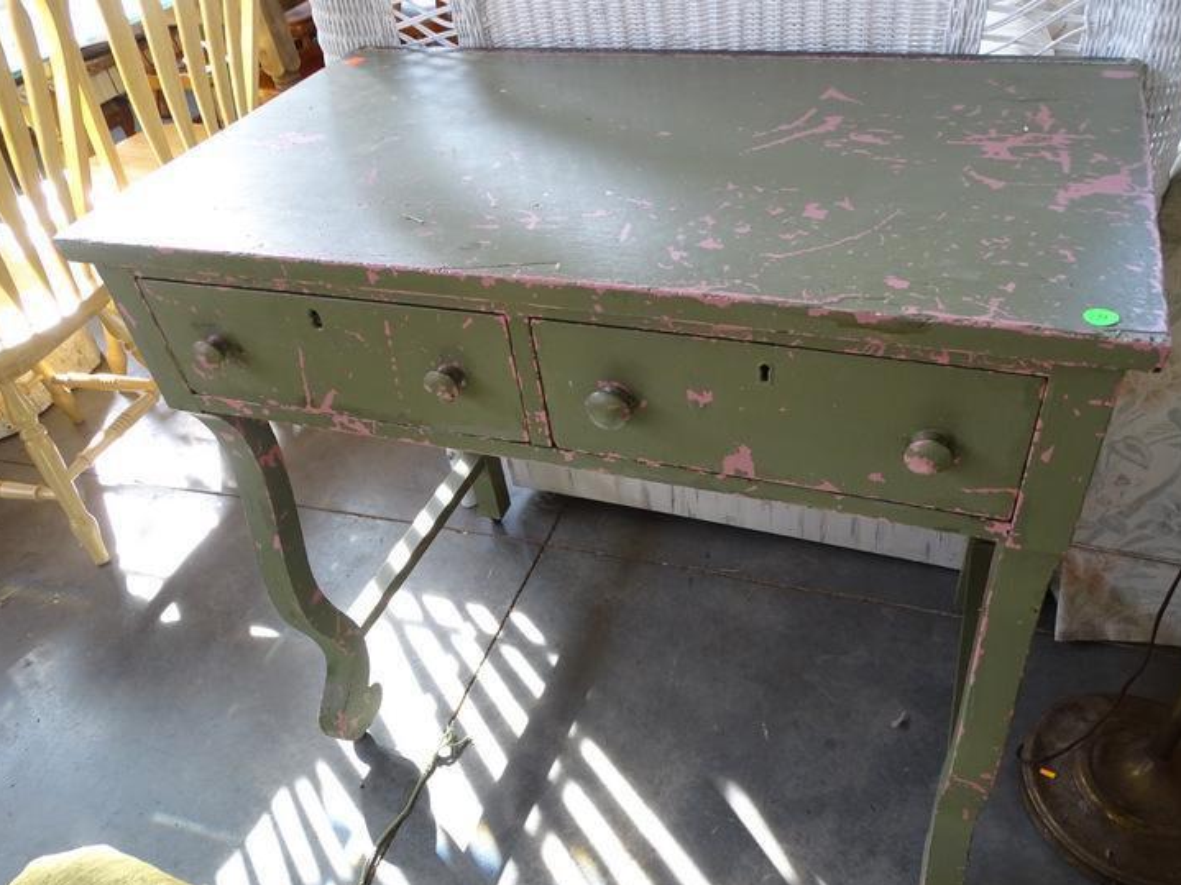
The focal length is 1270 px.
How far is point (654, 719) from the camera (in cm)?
188.0
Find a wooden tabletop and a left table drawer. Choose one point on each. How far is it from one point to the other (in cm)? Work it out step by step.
Wooden tabletop: at (695, 179), depth ≈ 123.8 cm
Left table drawer: at (344, 358), depth ≈ 128.1 cm
Difference across the image ≈ 39.2 cm
Depth difference = 128.1 − 123.8 = 4.3 cm
Total distance = √(difference across the image² + depth difference²) = √(39.2² + 4.3²) = 39.4 cm
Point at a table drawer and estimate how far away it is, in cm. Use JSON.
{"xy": [790, 414], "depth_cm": 115.5}
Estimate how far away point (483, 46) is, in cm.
163.0
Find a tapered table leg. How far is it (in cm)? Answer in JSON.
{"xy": [981, 719], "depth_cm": 132.1}
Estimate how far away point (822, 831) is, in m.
1.710
